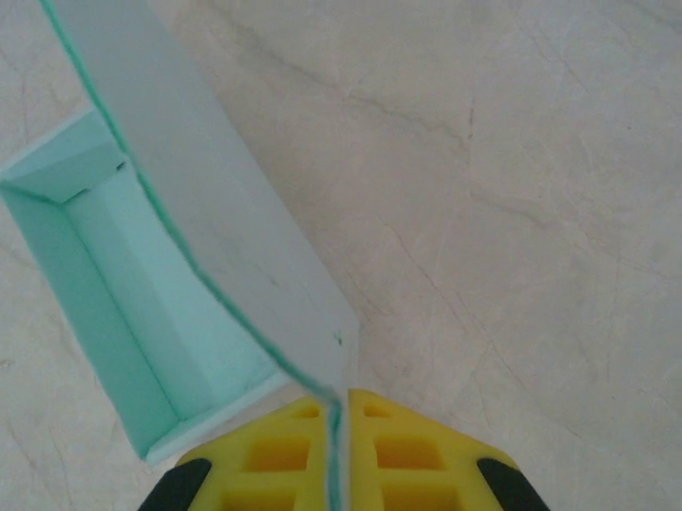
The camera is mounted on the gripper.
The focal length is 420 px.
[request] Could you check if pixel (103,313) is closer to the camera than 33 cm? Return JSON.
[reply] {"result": true}
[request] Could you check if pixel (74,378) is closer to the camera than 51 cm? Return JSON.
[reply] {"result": true}
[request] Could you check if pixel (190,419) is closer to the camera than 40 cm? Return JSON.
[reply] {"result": true}
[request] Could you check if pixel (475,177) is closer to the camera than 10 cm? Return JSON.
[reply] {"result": false}
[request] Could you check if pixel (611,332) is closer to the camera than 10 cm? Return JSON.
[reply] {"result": false}
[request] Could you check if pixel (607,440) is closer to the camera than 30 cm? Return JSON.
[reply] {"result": true}
